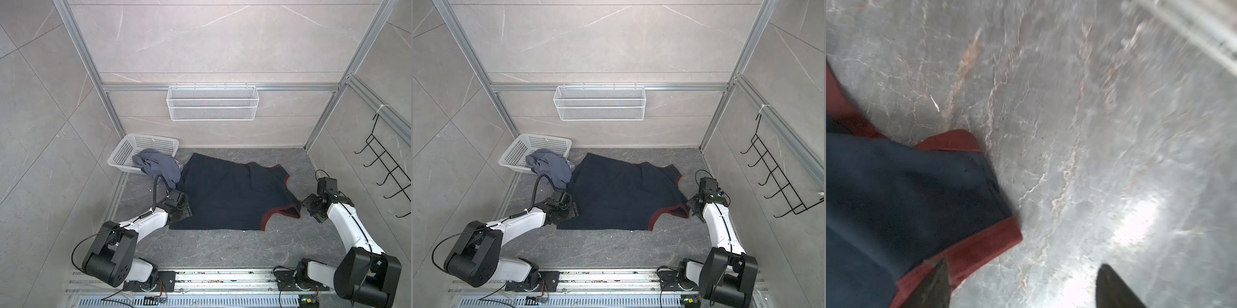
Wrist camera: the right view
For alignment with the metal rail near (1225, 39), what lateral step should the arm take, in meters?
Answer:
About 0.146 meters right.
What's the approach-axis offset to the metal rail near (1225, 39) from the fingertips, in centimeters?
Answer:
Roughly 11.5 centimeters.
